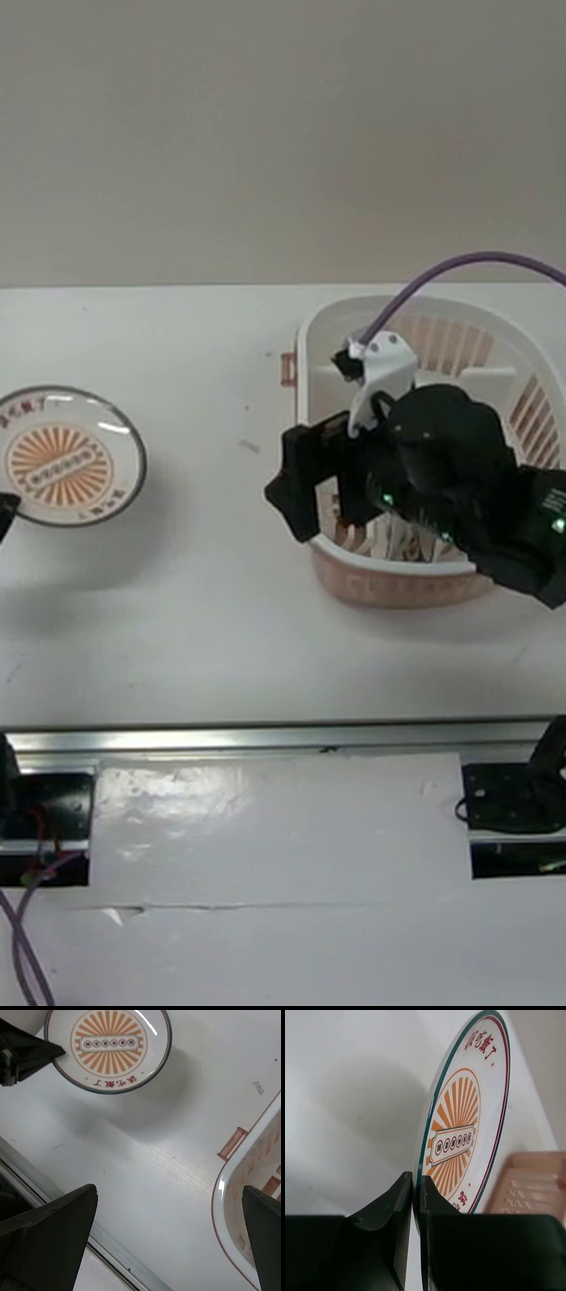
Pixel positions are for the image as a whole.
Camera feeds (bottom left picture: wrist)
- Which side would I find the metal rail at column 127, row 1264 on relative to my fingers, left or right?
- From the hand's current position, the metal rail at column 127, row 1264 is to the left.
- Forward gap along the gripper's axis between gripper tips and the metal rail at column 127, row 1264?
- The approach-axis offset between the TCP and the metal rail at column 127, row 1264 is 63 millimetres.
